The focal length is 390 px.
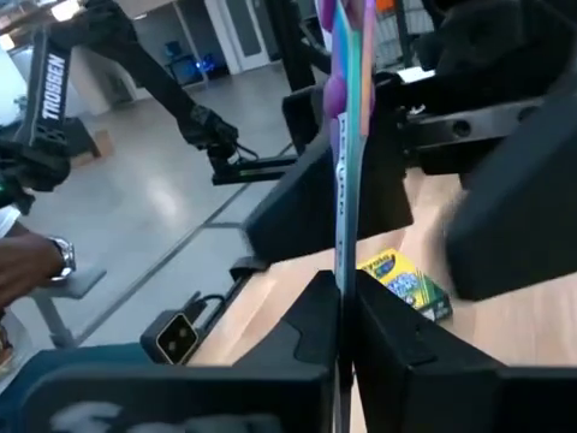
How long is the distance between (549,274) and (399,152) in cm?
8.6

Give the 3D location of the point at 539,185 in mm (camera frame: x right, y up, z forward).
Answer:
(39, 5, 59)

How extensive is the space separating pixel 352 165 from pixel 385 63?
271.6 centimetres

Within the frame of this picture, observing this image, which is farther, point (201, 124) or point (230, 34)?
point (230, 34)

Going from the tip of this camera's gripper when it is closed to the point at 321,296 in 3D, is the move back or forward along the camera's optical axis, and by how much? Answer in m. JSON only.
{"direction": "back", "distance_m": 0.023}

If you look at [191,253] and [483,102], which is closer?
[483,102]

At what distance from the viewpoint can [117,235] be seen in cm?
309.5

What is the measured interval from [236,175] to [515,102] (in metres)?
0.743

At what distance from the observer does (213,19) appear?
512.0cm

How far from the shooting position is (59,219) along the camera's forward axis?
3952 mm

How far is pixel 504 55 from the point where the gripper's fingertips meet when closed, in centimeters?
8.9

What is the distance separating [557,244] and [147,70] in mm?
753

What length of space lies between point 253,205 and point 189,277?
0.781 meters

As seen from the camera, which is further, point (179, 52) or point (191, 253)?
point (179, 52)

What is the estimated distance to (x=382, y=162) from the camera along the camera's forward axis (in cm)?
13.4

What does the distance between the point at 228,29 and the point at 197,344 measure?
5500mm

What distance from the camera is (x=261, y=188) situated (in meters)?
3.028

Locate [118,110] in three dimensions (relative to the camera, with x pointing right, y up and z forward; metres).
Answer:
(-2.528, 1.584, 5.839)

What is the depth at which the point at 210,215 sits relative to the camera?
9.355ft

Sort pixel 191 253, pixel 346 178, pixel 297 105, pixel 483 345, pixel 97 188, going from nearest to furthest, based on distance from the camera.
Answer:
pixel 346 178 < pixel 297 105 < pixel 483 345 < pixel 191 253 < pixel 97 188

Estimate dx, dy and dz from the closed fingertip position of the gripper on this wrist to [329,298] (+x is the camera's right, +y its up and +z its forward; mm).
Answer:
(-5, 1, -24)

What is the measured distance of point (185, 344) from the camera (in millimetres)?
416

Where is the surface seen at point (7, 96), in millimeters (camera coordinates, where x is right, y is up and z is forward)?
(-3331, 1421, 4672)

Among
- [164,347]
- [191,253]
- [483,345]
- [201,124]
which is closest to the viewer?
[483,345]

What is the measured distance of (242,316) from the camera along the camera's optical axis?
17.90 inches

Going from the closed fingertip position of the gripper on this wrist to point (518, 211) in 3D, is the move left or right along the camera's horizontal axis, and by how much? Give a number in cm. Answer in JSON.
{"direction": "right", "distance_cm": 2.1}

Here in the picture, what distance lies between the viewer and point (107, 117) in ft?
18.684
